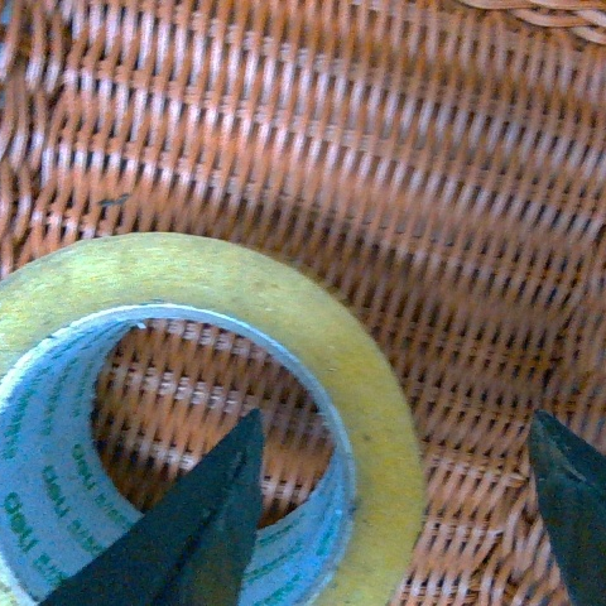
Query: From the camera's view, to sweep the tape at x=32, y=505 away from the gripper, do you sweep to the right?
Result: No.
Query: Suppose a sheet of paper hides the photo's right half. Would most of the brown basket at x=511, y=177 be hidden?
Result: Yes.
